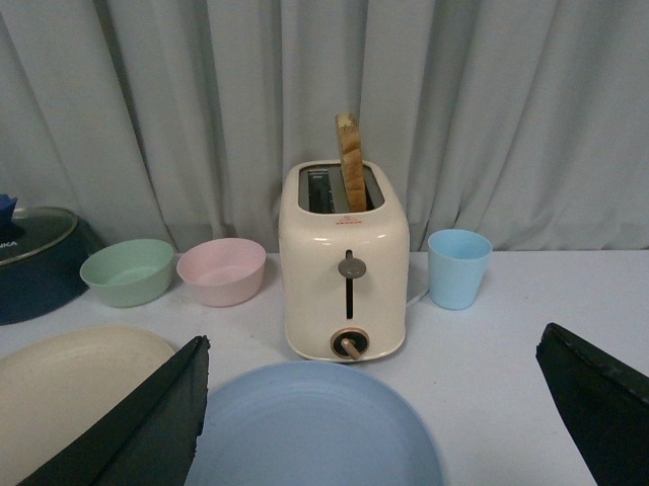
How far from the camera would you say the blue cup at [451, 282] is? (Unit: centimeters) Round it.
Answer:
about 49 centimeters
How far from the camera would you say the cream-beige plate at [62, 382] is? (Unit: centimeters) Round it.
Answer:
about 42 centimeters
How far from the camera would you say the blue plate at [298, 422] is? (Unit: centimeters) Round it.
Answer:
about 37 centimeters
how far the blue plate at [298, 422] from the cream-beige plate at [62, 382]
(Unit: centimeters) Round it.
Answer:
about 26 centimeters
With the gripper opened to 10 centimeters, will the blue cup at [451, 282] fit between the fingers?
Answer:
yes
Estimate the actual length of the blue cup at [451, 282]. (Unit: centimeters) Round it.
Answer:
about 10 centimeters
